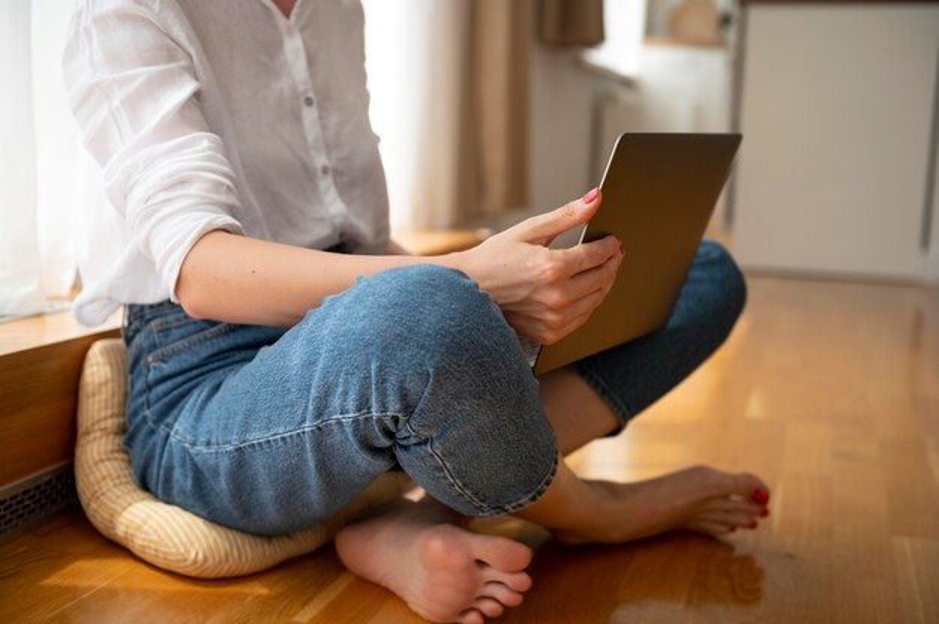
Check which of the gold laptop at 648,233 and the blue jeans at 377,396 is farther from the camera. -> The gold laptop is the farther one.
